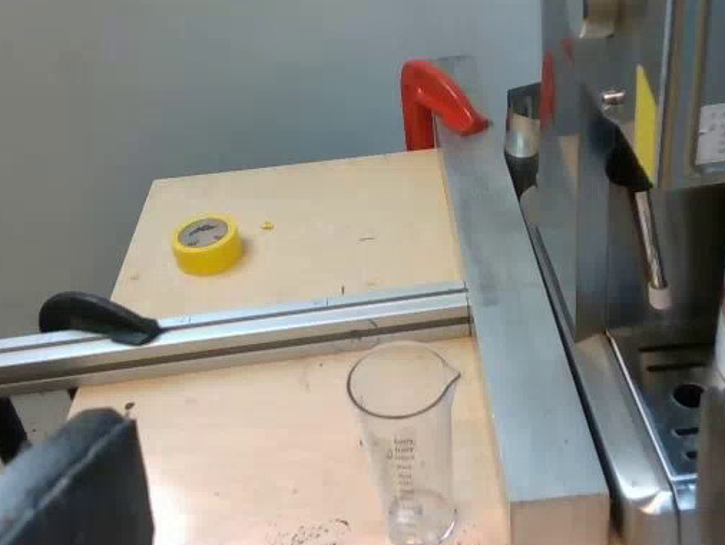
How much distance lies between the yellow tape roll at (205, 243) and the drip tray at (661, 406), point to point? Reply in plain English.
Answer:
A string stretched from the yellow tape roll at (205, 243) to the drip tray at (661, 406) would measure 15.6 inches.
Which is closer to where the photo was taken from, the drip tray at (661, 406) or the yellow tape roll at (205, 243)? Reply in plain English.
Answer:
Weighing the drip tray at (661, 406) against the yellow tape roll at (205, 243) for camera distance, the nearer is the drip tray.
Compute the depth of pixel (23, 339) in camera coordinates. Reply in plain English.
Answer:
The z-distance from the camera to pixel (23, 339) is 25.4 inches.
